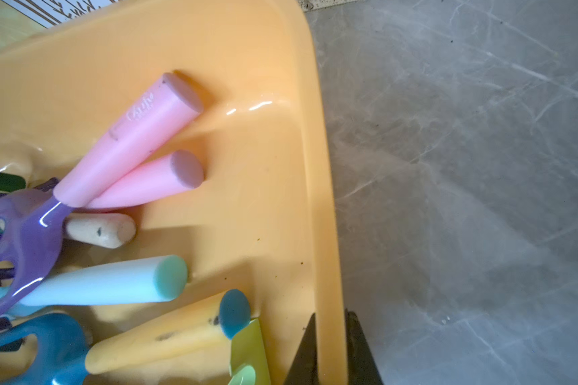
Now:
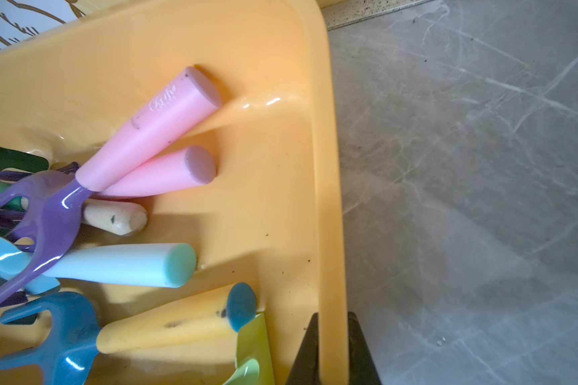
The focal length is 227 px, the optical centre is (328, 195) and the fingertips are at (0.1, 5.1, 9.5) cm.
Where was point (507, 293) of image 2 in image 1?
[515, 278]
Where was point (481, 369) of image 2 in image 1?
[483, 349]
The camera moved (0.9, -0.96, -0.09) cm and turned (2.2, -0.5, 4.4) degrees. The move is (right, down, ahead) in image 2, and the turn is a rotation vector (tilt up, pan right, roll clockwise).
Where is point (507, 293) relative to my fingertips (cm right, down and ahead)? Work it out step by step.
Match in image 1: (515, 278)
Lens distortion: small
Without the rotation = (515, 278) rotated by (-2.2, 0.5, -4.4) degrees = (527, 274)
Parallax in x = 527 - 507 = 20 px
Pixels from centre = 527 - 328 = 199 px
Depth = (focal length * move right - pixels from centre * move ahead) / parallax = (227 * 0.9 - 199 * (-0.09)) / 20 = (204.3 - (-17.91)) / 20 = 222.21 / 20 = 11.1 cm
Right of the camera ~ 8.7 cm
Down from the camera ~ 4.5 cm
From the fingertips = (right, down, depth) - fingertips = (8.7, 4.5, 11.1) - (0.1, 5.1, 9.5) = (8.6, -0.6, 1.6) cm
Would the fingertips close on that exact spot? no
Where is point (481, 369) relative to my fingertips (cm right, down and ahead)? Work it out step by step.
Match in image 1: (483, 349)
Lens distortion: small
Without the rotation = (483, 349) rotated by (-2.2, 0.5, -4.4) degrees = (502, 350)
Parallax in x = 502 - 481 = 21 px
Pixels from centre = 502 - 328 = 174 px
Depth = (focal length * move right - pixels from centre * move ahead) / parallax = (227 * 0.9 - 174 * (-0.09)) / 21 = (204.3 - (-15.66)) / 21 = 219.96 / 21 = 10.5 cm
Right of the camera ~ 7.1 cm
Down from the camera ~ 7.6 cm
From the fingertips = (right, down, depth) - fingertips = (7.1, 7.6, 10.5) - (0.1, 5.1, 9.5) = (7.0, 2.5, 1.0) cm
Would the fingertips close on that exact spot? no
